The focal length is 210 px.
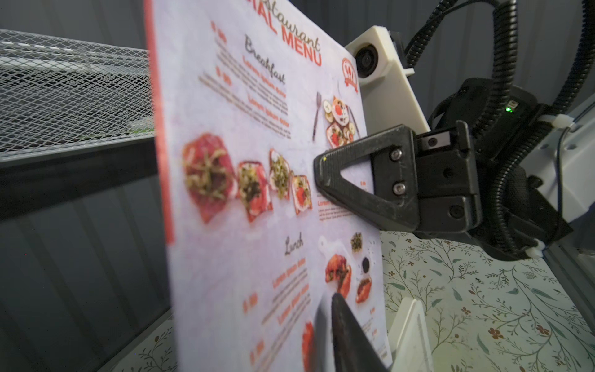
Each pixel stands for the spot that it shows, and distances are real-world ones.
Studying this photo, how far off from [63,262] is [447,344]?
62.8 centimetres

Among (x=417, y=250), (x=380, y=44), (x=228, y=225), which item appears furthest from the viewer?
(x=417, y=250)

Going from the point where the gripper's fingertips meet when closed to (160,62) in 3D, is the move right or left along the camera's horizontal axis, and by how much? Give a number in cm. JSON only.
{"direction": "left", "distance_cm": 3.3}

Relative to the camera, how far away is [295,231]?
90mm

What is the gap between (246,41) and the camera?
0.249ft

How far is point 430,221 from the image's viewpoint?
0.432 ft

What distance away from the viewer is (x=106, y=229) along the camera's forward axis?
366 mm

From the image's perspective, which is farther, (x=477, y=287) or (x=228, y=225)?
(x=477, y=287)

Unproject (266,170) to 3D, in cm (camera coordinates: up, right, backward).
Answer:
(0.5, -1.2, -7.9)

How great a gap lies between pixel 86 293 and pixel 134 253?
0.082 metres

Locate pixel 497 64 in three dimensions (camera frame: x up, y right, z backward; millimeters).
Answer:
(67, 119, -124)

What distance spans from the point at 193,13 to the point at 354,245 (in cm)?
12.1

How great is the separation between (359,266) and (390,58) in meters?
0.137

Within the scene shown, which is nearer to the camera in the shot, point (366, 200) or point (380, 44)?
point (366, 200)

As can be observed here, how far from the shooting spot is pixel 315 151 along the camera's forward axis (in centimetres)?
11.0

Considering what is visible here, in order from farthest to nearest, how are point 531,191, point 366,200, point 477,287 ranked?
1. point 477,287
2. point 531,191
3. point 366,200

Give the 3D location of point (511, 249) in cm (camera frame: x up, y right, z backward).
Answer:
(-5.3, 19.2, -18.6)

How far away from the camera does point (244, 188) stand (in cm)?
6.8

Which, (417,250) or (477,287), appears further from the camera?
(417,250)

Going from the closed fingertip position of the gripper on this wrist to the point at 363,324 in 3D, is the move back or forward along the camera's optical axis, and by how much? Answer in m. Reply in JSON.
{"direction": "forward", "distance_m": 0.029}

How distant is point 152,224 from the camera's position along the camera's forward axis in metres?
0.428

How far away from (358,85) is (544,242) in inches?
8.35

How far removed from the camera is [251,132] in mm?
74

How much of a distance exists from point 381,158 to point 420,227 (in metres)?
0.049

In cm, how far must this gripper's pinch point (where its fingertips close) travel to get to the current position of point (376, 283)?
6.9

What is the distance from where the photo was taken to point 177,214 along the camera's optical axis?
0.163 feet

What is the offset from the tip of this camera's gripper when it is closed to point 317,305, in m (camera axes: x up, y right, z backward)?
(-0.001, 0.009, -0.001)
